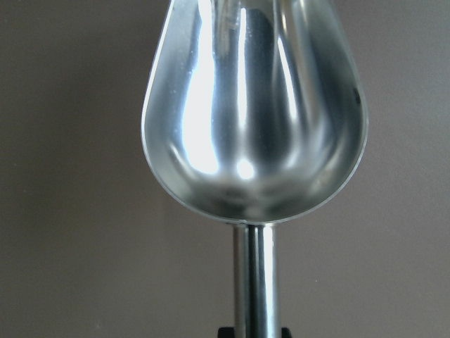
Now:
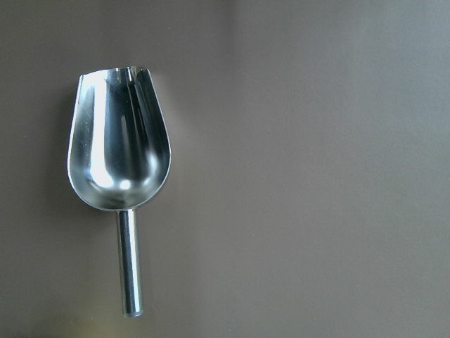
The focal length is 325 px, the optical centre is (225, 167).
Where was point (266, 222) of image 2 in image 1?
out of view
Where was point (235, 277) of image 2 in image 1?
out of view
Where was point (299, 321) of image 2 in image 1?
out of view
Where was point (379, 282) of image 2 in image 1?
out of view
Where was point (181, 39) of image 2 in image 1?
out of view
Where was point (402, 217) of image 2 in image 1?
out of view
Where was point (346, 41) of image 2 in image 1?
out of view
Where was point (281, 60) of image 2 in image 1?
out of view
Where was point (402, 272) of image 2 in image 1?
out of view
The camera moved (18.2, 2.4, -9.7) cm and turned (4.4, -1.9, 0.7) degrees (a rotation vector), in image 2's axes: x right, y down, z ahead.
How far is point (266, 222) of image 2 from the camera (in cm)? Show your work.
Match in image 1: out of view, so can't triangulate
Depth ≈ 33.4 cm
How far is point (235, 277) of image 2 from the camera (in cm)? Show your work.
Match in image 1: out of view, so can't triangulate
Depth ≈ 33.8 cm
